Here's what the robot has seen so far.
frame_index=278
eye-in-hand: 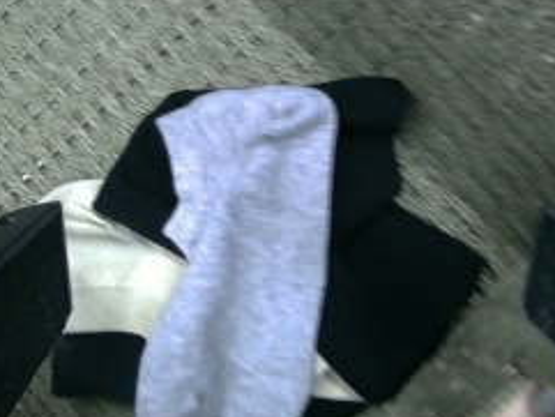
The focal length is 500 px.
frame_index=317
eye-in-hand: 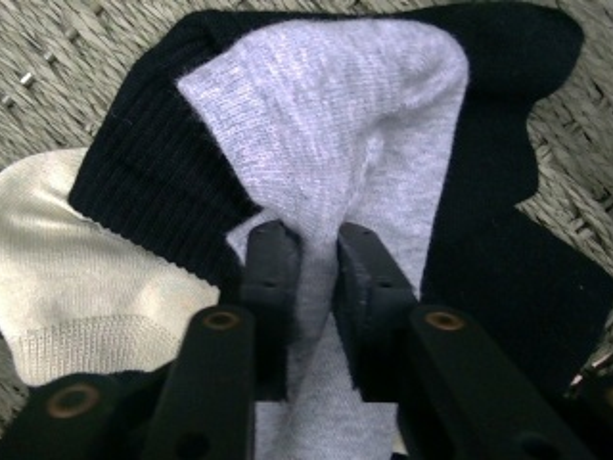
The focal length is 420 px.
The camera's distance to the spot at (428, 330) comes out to 3 inches.
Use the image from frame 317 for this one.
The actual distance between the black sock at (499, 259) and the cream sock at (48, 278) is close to 5 inches.
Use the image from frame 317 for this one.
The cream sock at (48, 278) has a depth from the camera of 4 inches.
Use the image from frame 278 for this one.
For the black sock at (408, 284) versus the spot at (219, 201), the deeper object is the black sock at (408, 284).
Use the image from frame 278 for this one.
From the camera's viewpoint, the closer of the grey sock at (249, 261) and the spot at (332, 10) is the grey sock at (249, 261).
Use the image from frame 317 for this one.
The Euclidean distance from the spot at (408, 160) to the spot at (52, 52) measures 5 inches.
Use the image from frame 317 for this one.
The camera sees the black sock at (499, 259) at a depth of 5 inches.
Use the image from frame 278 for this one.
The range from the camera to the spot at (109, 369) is 8 inches.
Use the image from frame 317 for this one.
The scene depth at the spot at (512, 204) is 5 inches.
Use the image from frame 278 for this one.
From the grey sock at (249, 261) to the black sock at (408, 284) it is 3 inches.
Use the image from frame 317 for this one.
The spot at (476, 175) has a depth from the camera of 5 inches.
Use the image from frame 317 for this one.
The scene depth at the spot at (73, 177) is 5 inches.
